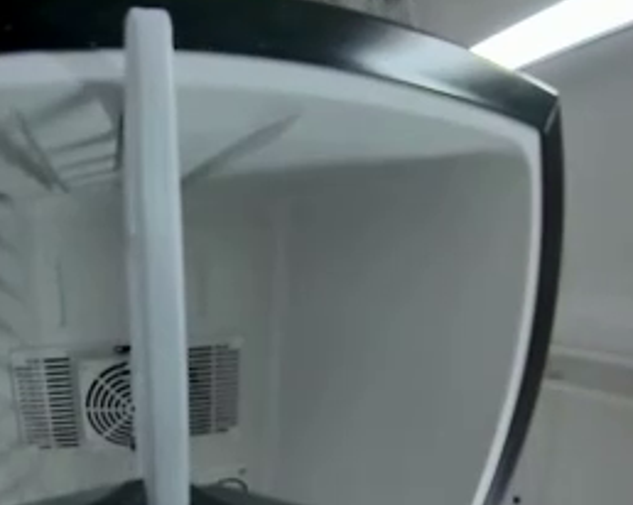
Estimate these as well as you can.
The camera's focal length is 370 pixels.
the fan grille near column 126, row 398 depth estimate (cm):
27
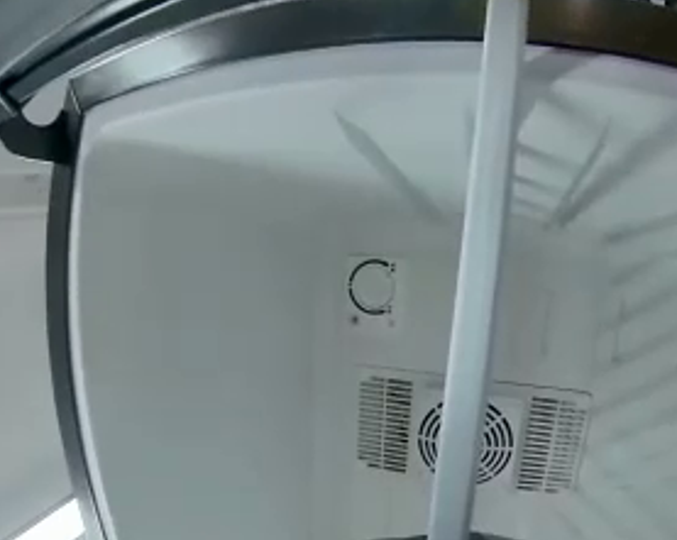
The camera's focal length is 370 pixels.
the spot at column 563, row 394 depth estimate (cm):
25
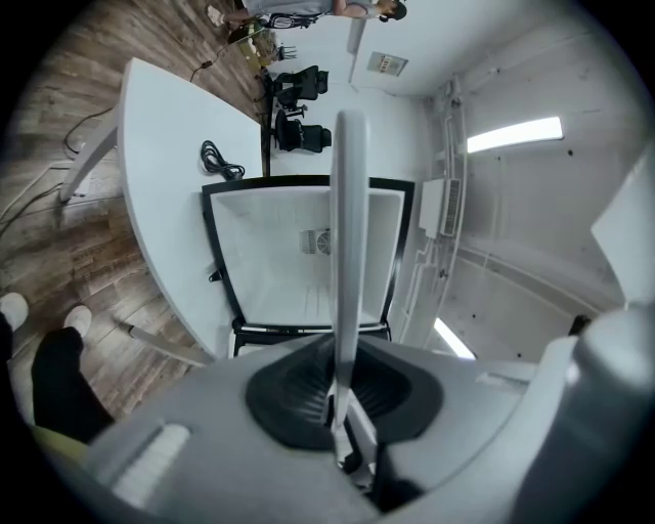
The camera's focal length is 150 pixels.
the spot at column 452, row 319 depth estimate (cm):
254
